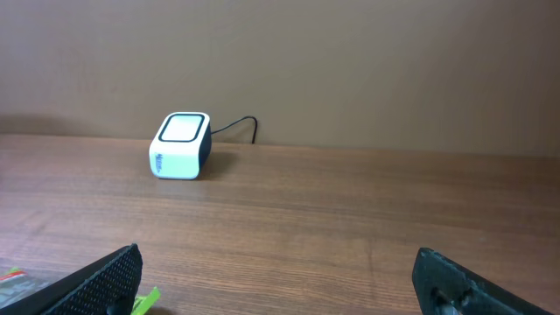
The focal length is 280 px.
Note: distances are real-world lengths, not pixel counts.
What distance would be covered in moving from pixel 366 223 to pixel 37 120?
2.633 ft

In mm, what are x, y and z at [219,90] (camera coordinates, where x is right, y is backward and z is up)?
(-124, -606, 141)

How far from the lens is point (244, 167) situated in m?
0.541

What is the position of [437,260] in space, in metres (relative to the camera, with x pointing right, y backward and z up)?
(0.047, -0.082, -0.030)

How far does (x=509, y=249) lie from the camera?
1.131 ft

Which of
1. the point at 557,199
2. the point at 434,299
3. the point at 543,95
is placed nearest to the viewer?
the point at 434,299

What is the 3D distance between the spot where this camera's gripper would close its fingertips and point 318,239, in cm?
28.3

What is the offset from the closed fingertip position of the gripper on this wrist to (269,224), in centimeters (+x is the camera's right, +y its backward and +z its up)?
(-1.1, -29.7, -5.9)

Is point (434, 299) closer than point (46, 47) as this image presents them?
Yes

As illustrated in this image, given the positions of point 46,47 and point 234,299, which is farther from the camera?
point 46,47

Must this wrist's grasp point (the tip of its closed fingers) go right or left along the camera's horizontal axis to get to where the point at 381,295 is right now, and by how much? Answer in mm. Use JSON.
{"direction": "right", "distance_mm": 106}

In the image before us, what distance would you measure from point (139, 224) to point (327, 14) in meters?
0.469

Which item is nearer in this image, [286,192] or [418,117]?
[286,192]

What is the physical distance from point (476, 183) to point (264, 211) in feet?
1.211

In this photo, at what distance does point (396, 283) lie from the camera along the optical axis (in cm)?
30.1

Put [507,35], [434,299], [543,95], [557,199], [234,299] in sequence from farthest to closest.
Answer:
[543,95] > [507,35] > [557,199] > [234,299] > [434,299]

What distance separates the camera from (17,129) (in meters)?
0.717

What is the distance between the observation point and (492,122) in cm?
56.2

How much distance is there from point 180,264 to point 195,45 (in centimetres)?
42.7

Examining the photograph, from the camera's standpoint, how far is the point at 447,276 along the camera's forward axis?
76mm

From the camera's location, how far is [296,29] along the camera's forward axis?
0.532 meters

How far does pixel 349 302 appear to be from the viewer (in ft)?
0.925

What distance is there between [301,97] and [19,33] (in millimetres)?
619

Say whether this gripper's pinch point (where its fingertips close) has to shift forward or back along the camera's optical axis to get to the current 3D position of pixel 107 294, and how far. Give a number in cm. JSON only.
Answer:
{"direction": "back", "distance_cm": 1.8}

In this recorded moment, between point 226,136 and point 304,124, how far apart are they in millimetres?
181

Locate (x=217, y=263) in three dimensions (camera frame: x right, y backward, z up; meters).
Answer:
(-0.070, -0.329, -0.125)

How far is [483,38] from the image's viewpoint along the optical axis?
1.642 ft
